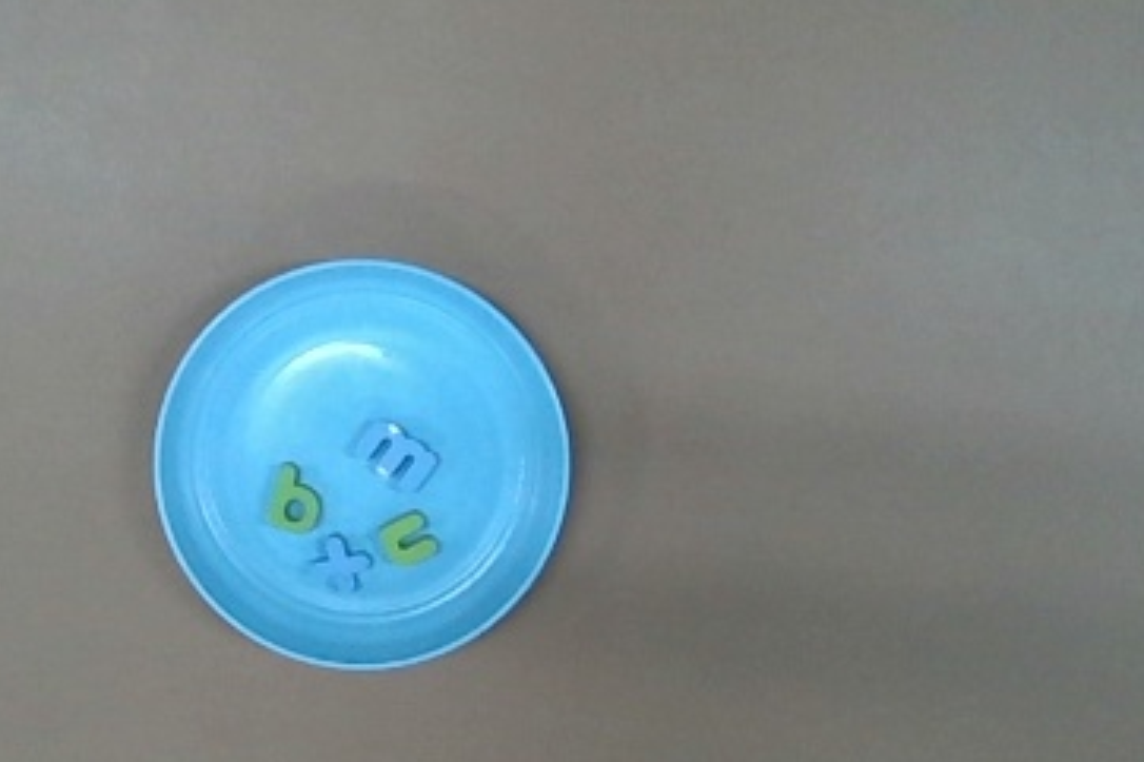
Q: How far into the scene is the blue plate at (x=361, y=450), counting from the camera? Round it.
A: 61 cm
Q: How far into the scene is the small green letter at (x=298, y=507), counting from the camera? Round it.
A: 61 cm
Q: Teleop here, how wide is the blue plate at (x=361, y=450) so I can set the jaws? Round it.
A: 20 cm
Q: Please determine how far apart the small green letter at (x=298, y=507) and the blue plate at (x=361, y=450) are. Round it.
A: 4 cm
